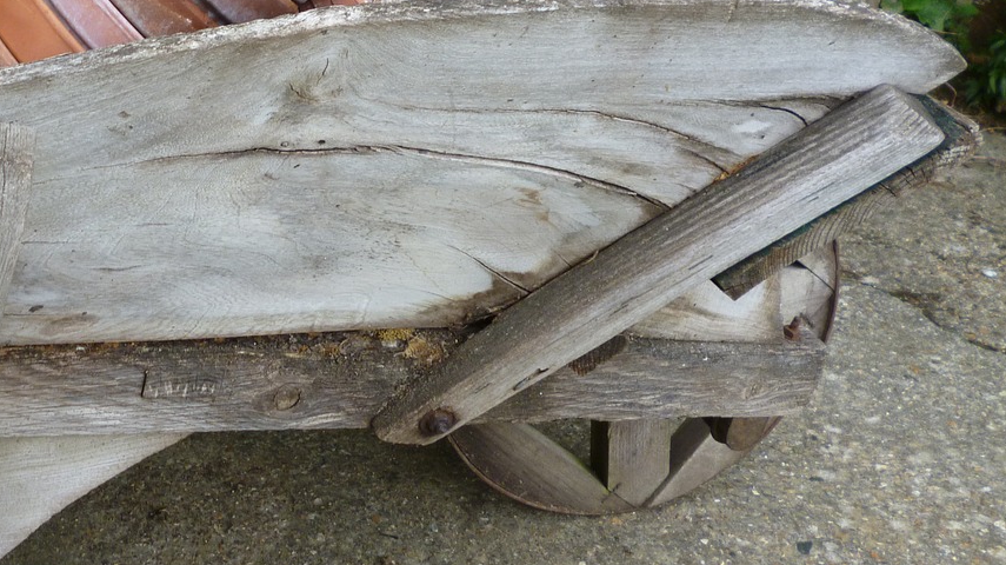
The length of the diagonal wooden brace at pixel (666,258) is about 41.5 centimetres.
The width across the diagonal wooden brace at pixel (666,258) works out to 4.9 centimetres.
